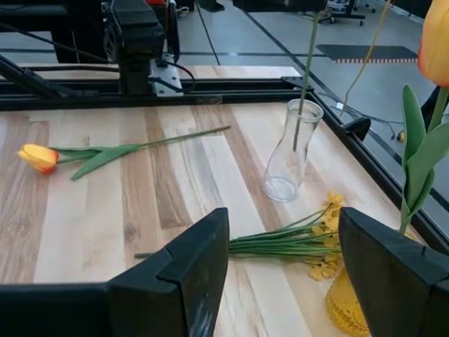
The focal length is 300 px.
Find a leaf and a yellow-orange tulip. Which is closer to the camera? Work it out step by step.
Leaf: at (112, 153), depth ≈ 45.8 cm
Yellow-orange tulip: at (39, 155), depth ≈ 39.9 cm
Comparison: 39.9 < 45.8
Closer: yellow-orange tulip
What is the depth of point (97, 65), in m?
0.639
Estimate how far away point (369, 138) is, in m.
2.379
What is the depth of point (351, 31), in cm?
450.2
